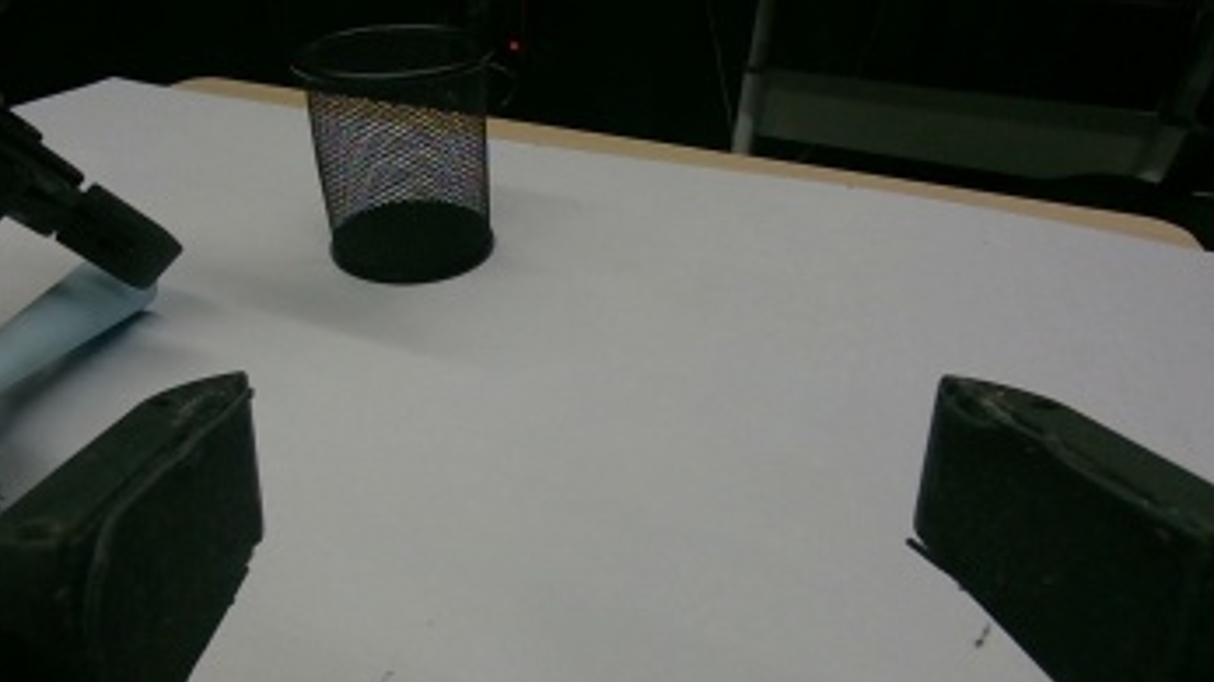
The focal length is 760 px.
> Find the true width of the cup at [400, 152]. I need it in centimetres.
roughly 7.7 centimetres
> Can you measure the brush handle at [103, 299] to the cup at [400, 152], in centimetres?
roughly 13.5 centimetres
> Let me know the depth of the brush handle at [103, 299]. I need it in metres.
roughly 0.308 metres
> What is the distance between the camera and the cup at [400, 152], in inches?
roughly 12.7 inches
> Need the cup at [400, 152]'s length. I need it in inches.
roughly 5.0 inches
